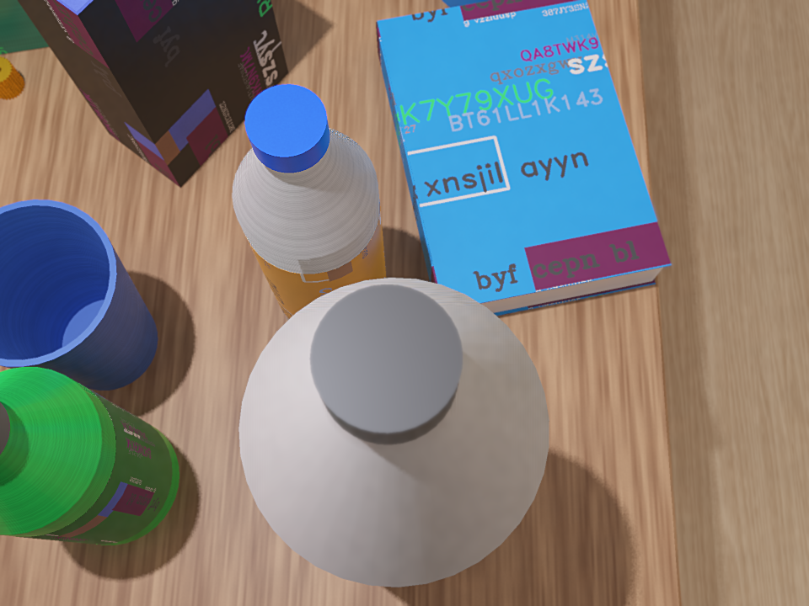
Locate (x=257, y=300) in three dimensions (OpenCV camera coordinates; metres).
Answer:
(-0.086, -0.002, 0.498)

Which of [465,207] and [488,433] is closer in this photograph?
[488,433]

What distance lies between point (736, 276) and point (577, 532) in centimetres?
106.0

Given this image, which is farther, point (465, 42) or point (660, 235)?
point (465, 42)

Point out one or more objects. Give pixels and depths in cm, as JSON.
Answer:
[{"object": "book", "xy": [518, 154], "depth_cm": 48.9}]

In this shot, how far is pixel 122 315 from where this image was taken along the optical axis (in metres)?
0.407

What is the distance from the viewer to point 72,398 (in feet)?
1.146

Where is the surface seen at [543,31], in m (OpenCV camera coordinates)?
(0.083, -0.164, 0.514)

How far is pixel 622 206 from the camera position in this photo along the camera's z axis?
1.571 feet

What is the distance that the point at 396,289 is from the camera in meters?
0.172

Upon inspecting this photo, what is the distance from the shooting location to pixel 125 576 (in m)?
0.452

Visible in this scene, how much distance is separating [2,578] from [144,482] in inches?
4.54

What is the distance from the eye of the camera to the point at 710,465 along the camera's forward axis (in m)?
1.309

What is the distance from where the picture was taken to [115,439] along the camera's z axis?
1.206ft

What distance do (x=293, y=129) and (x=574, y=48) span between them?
0.260 meters

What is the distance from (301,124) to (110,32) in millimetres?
130

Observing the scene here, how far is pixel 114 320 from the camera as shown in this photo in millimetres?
398

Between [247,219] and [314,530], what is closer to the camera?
[314,530]
